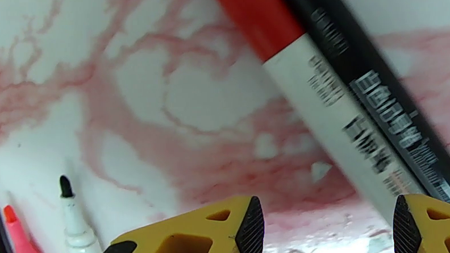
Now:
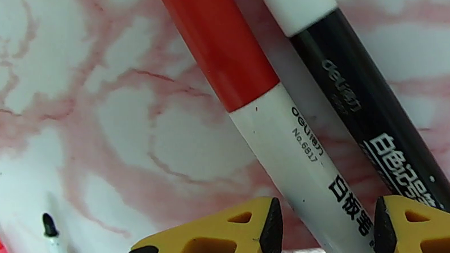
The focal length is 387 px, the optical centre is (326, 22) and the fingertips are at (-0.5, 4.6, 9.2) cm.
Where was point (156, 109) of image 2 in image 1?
[169, 67]
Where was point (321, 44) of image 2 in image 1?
[311, 0]
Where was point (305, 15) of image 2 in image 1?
out of view
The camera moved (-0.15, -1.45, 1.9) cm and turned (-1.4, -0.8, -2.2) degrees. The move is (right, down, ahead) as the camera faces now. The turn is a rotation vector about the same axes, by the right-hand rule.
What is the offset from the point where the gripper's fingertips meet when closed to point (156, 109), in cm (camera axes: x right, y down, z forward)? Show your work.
Same point in image 1: (169, 67)
Lens distortion: too large to triangulate
Depth by eye ≈ 9.8 cm
Right of the camera ≈ -4.8 cm
Down from the camera ≈ 2.4 cm
Offset = (right, down, depth) - fingertips = (-4.8, 2.4, 9.8) - (-0.5, 4.6, 9.2) = (-4.3, -2.2, 0.6) cm
Would the fingertips close on that exact spot? no
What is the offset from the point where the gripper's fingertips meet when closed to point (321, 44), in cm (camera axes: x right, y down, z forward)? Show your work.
Same point in image 1: (311, 0)
Lens distortion: small
With the camera's turn undone = (311, 0) rotated by (1.4, 0.8, 2.2) degrees = (317, -10)
Parallax in y = -10 - 44 = -54 px
Pixels from centre = -10 - 22 = -32 px
Depth = (focal length · move down - pixels from centre · move ahead) / parallax = (387 · (-1.45) - (-32) · 1.9) / (-54) = (-561.15 - (-60.8)) / (-54) = -500.35 / (-54) = 9.3 cm
Right of the camera = (x - centre x) · depth / focal length = (321 - 326) · 9.3 / 387 = -0.1 cm
Down from the camera = (y - centre y) · depth / focal length = (44 - 22) · 9.3 / 387 = 0.5 cm
Offset = (right, down, depth) - fingertips = (-0.1, 0.5, 9.3) - (-0.5, 4.6, 9.2) = (0.4, -4.1, 0.1) cm
Would the fingertips close on that exact spot? no
